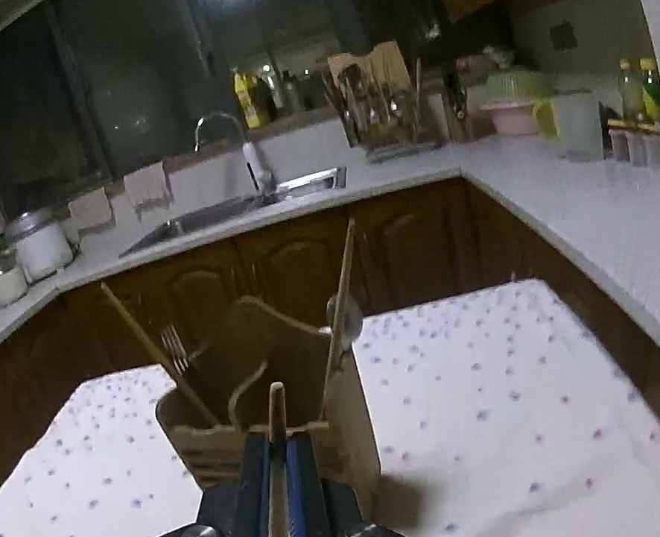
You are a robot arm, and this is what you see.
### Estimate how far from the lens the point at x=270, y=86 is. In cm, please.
181.7 centimetres

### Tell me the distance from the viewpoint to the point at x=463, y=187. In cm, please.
130.2 centimetres

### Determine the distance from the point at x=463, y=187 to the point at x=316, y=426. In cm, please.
114.4 centimetres

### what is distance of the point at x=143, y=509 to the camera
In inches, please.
15.7 inches

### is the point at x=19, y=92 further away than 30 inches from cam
yes

